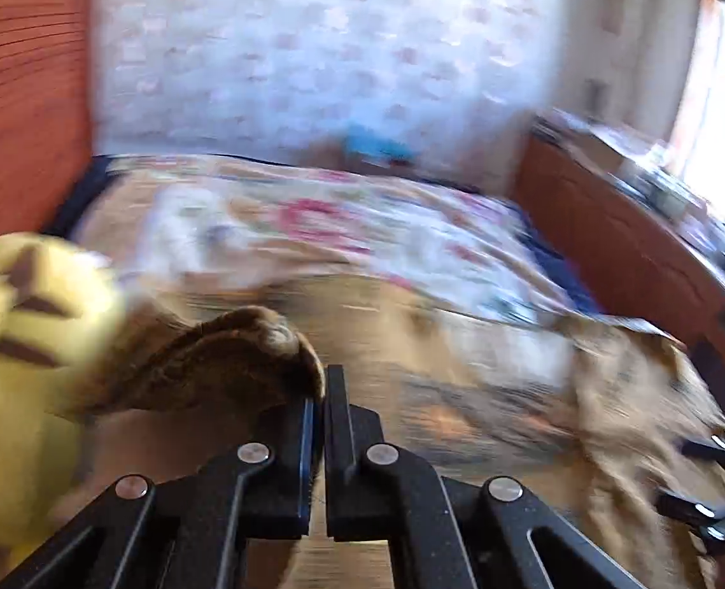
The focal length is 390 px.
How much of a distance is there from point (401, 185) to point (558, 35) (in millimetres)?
1431

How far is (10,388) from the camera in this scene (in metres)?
0.249

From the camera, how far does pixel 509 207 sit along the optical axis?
56.07 inches

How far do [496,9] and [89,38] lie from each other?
1.767 metres

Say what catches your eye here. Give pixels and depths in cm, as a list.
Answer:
- yellow plush toy (5,363): 25.6 cm

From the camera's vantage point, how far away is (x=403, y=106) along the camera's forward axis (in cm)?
176.1

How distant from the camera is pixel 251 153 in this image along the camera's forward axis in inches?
69.35

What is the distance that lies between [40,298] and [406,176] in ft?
5.321

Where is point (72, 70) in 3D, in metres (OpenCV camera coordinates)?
(-0.666, -0.527, 0.623)

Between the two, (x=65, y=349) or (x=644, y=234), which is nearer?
(x=65, y=349)

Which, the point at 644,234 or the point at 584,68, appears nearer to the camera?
the point at 644,234

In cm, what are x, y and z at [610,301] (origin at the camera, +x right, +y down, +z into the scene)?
(107.1, 3.8, 144.9)

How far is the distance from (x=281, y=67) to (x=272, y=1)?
324 millimetres

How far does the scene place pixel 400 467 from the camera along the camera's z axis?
76 millimetres

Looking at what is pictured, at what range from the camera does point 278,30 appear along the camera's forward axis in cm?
143.2

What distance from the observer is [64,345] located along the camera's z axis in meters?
0.332

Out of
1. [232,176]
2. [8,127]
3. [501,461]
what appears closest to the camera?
[501,461]

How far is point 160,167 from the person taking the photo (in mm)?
976
